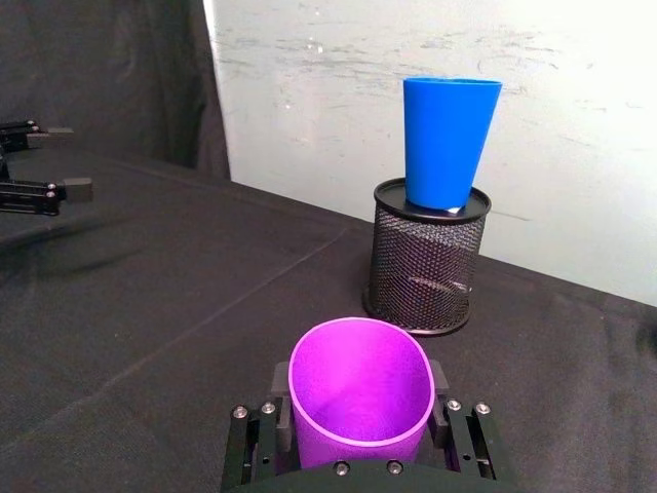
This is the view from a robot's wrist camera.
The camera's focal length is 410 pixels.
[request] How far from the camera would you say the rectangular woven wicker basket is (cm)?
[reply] Can't see any rectangular woven wicker basket
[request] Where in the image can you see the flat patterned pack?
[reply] Not in frame
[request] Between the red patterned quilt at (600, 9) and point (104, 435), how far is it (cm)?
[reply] No red patterned quilt in this image
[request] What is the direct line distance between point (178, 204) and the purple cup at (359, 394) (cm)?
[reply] 43.6
